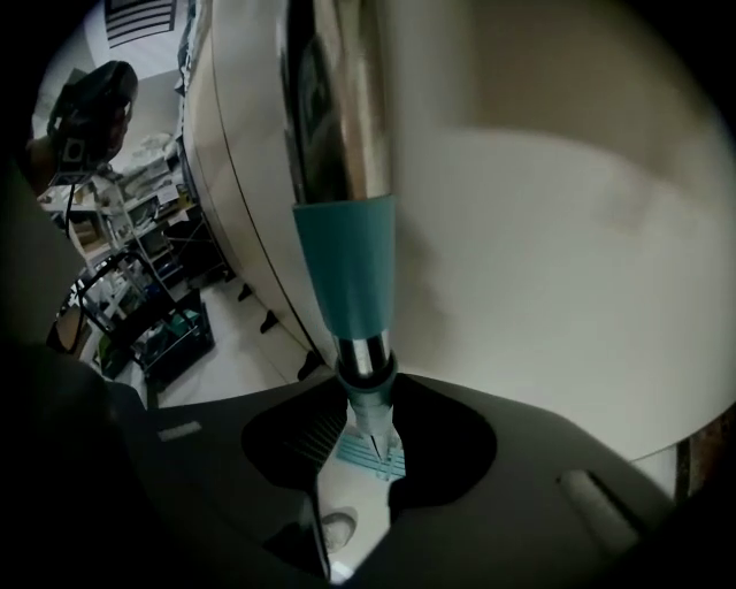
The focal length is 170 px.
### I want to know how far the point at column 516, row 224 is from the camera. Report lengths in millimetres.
74 mm

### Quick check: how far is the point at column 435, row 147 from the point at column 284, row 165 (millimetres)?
195 mm

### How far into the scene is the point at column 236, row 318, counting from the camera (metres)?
1.145 m

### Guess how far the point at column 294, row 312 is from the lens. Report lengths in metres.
0.572 m

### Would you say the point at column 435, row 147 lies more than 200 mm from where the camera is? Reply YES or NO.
NO

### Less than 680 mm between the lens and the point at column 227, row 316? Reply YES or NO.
NO

